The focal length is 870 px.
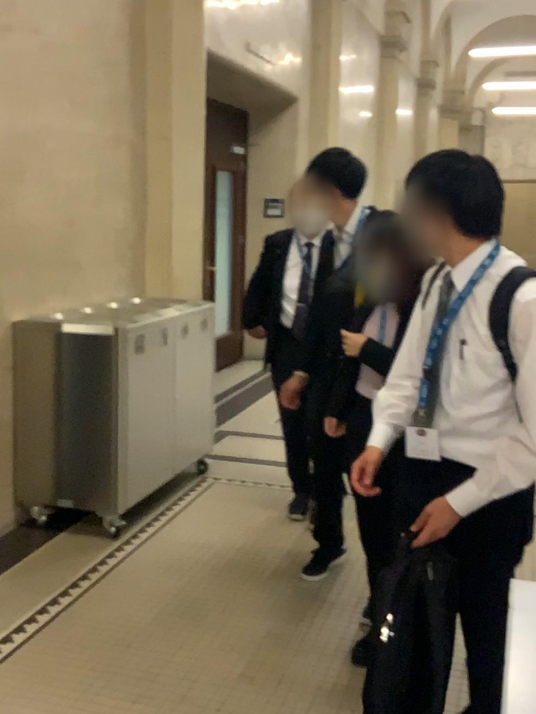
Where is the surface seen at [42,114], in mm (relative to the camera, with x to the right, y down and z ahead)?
(-1134, -1214, 4318)

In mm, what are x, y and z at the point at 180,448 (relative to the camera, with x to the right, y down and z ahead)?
(-492, 509, 4981)

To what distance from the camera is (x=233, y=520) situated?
4.39 m

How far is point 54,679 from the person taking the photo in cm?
295

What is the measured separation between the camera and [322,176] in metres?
3.34

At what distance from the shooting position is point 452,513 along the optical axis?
80.0 inches

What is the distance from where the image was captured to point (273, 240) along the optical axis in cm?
437

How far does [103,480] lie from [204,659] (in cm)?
127

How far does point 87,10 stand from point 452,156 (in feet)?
10.9

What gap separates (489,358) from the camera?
6.80ft

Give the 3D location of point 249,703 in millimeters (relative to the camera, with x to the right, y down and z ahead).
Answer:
(-57, 1081, 2829)

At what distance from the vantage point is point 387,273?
273cm

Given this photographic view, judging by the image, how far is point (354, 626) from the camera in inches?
129

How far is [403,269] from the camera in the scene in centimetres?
258

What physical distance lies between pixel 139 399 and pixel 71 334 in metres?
0.48
